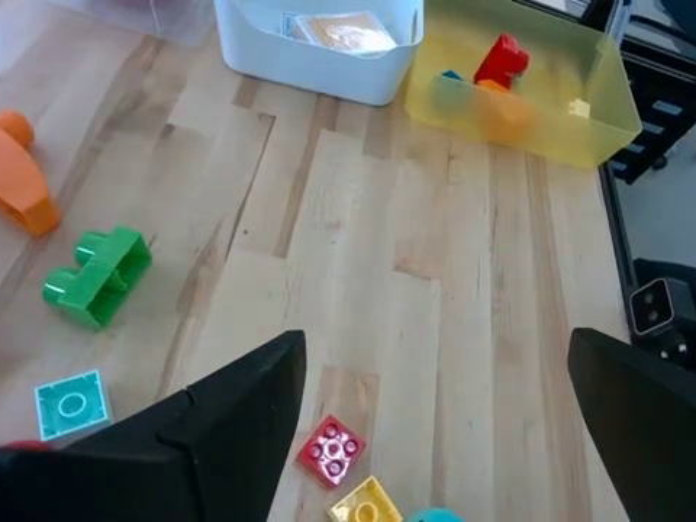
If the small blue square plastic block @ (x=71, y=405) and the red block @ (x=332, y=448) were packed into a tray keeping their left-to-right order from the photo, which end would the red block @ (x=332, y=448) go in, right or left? right
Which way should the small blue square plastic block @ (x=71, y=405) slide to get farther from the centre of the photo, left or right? left
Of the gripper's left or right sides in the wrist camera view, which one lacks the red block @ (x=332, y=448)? right
